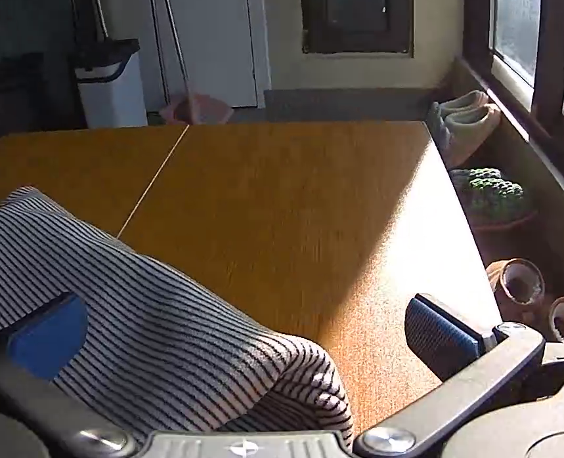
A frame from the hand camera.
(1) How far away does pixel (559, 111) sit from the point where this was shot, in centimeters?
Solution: 114.9
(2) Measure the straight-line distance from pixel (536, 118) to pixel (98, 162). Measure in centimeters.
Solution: 118.4
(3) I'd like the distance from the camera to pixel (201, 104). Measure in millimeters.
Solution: 1882
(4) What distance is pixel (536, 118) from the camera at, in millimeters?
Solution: 1211
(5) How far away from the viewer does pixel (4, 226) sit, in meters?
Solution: 0.294
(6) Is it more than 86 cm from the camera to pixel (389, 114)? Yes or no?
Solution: yes
